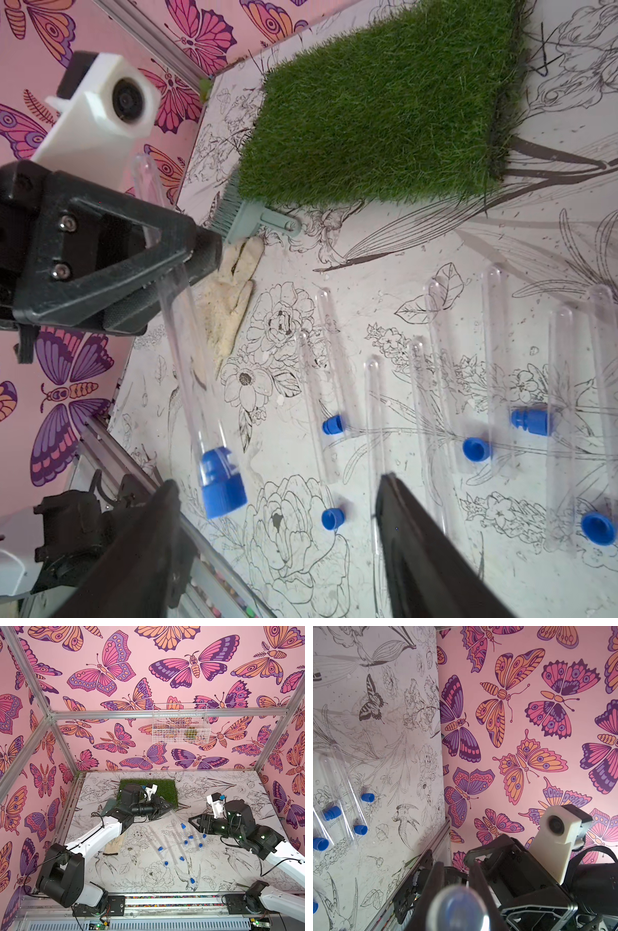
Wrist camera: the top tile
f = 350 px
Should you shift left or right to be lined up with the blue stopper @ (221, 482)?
Left, judging by the image.
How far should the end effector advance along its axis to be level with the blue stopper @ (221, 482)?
2.3cm from the fingertips.
